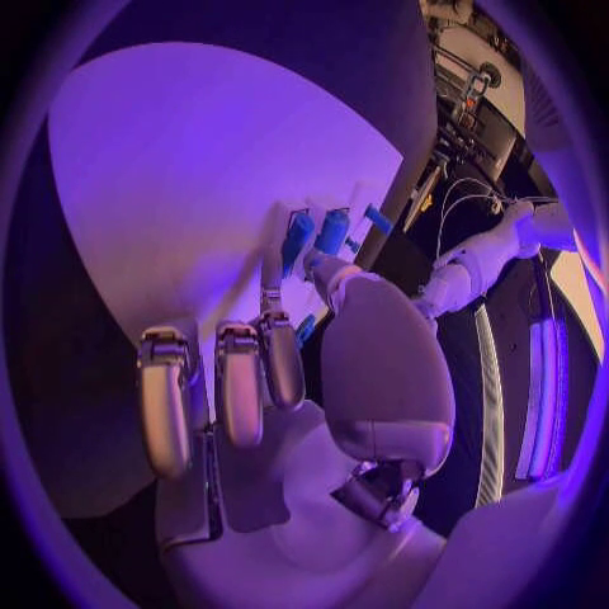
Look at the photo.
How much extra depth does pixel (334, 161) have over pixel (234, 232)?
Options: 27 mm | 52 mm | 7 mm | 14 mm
27 mm
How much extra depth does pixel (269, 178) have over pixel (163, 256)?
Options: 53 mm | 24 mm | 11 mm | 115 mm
24 mm
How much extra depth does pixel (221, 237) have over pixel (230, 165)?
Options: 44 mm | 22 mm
22 mm
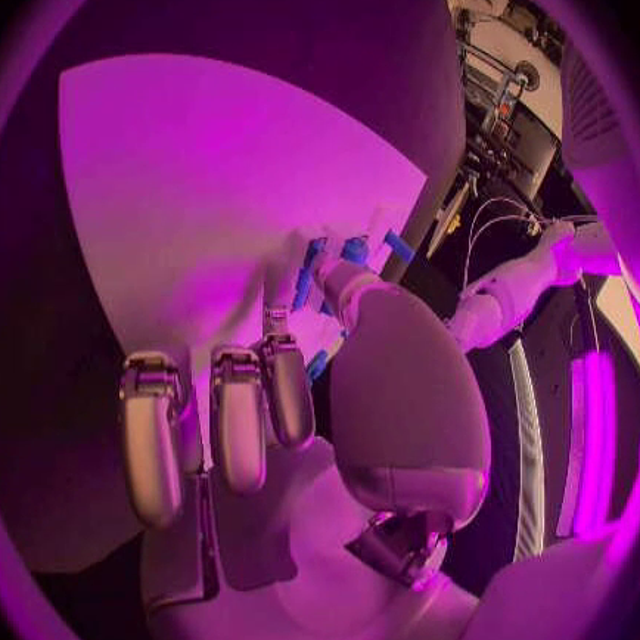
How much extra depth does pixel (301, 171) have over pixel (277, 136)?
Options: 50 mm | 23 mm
23 mm
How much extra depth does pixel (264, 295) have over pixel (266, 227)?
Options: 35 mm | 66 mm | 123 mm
35 mm
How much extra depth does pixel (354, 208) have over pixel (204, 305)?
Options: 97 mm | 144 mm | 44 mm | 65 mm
65 mm
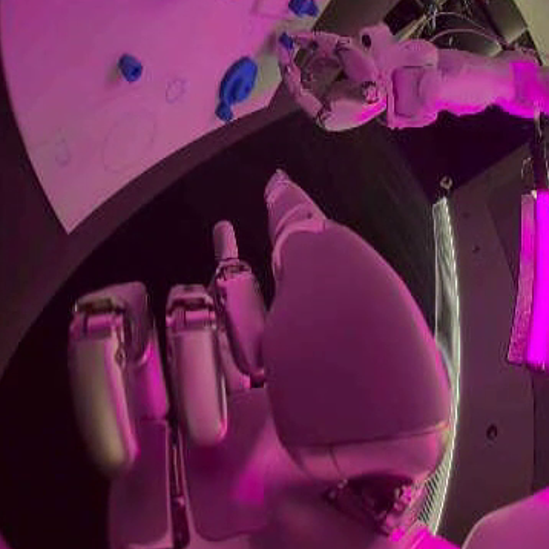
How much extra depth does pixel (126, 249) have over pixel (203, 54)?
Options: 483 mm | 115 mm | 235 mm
115 mm
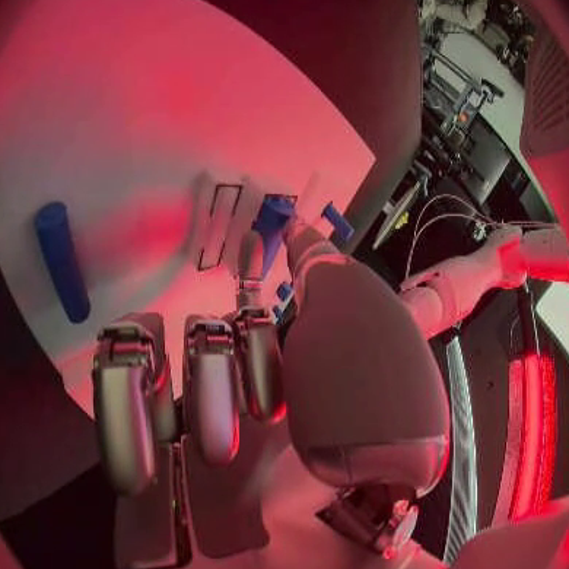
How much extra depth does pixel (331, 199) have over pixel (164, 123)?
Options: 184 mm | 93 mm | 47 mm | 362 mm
184 mm
